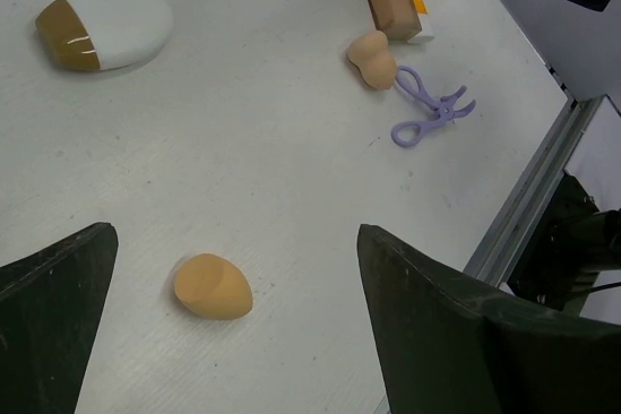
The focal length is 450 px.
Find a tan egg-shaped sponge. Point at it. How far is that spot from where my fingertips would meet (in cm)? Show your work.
Where the fingertips would meet: pixel (234, 234), depth ≈ 14.9 cm
Tan egg-shaped sponge: pixel (212, 287), depth ≈ 28.2 cm
Forward = object depth - fingertip depth = 28.2 - 14.9 = 13.3 cm
Right of the fingertips ≈ -1.9 cm
Down from the fingertips ≈ 4.9 cm
Straight-line distance = √(forward² + right² + down²) = √(13.3² + (-1.9)² + 4.9²) = 14.3 cm
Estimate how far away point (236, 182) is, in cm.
34.9
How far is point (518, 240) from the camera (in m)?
0.47
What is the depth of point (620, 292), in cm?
54.7
